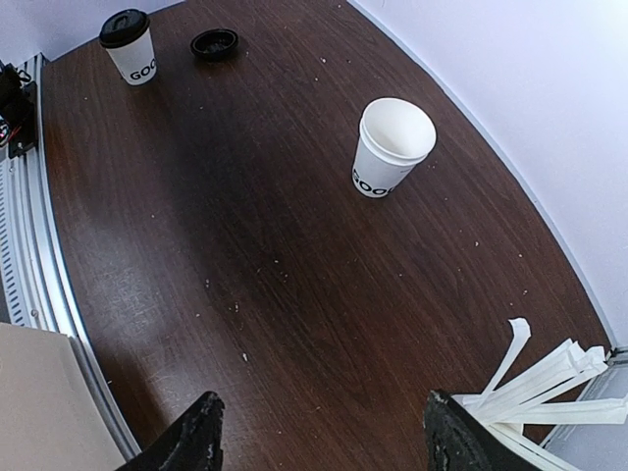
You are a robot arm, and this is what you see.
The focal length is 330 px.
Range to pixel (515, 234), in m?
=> Approximately 0.476 meters.
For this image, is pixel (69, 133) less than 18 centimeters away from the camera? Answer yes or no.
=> No
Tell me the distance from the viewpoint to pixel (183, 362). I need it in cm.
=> 35.9 centimeters from the camera.
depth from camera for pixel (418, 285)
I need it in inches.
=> Approximately 16.8 inches.
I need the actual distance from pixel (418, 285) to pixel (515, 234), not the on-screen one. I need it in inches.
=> ~8.0 inches
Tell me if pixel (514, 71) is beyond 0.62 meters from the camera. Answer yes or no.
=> No
